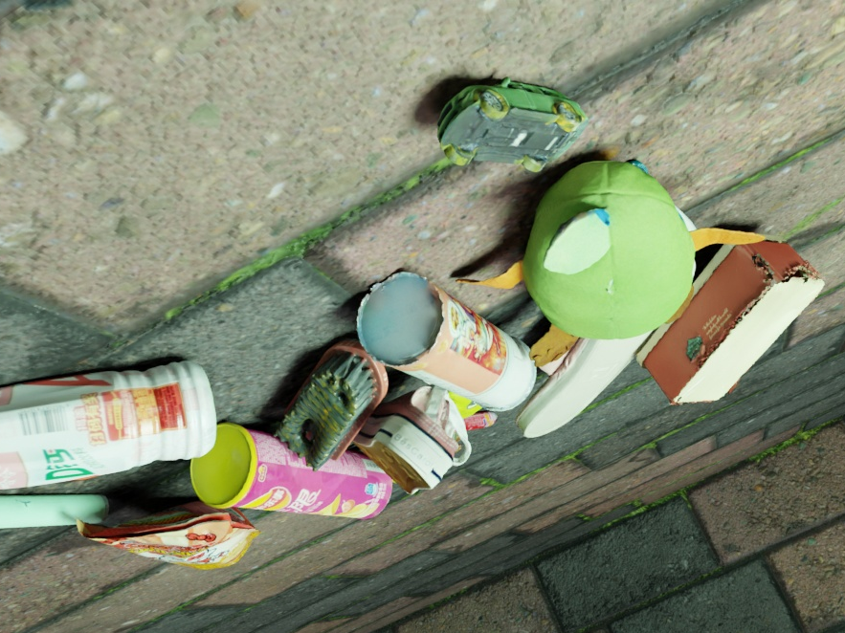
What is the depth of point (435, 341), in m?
0.67
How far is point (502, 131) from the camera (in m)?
0.46
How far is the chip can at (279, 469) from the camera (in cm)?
81.7
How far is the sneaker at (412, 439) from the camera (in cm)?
78.2
